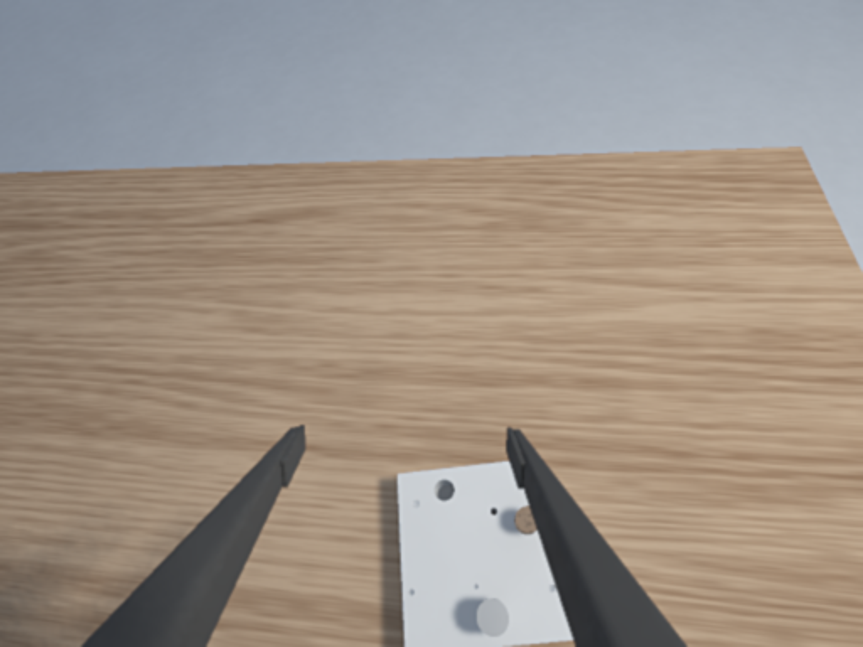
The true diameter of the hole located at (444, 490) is 2.1 cm.
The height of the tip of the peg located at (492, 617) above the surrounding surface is 2.7 cm.
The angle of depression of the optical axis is 59 deg.
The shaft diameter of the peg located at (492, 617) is 2.6 cm.
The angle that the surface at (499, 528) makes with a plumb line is 90 deg.
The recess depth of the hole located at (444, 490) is 2.8 cm.
